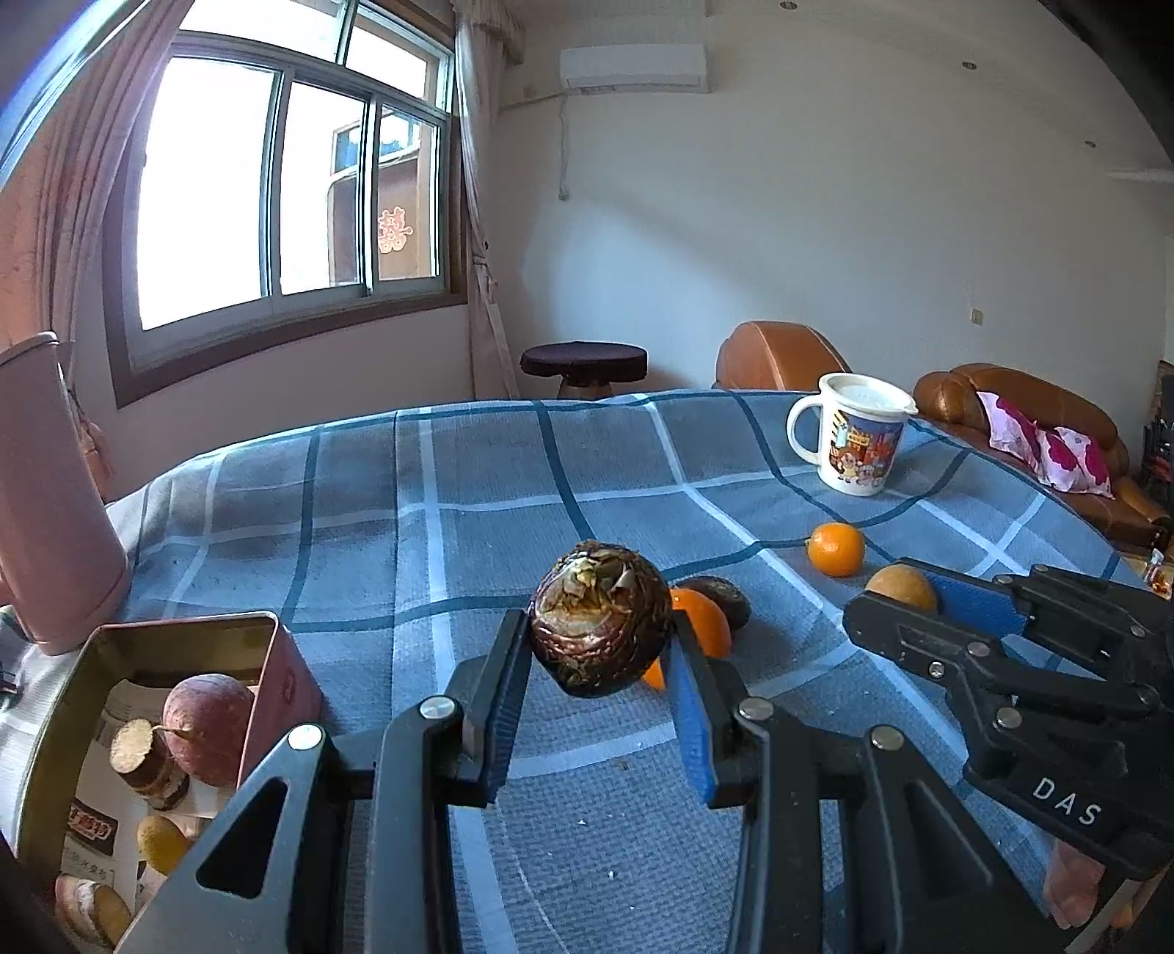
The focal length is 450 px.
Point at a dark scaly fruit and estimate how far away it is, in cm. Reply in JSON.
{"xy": [601, 610], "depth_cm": 10.3}
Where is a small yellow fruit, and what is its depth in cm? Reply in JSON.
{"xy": [899, 581], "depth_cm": 11.9}
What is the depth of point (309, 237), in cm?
116.6
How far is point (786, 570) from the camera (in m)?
0.267
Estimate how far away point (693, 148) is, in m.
1.831
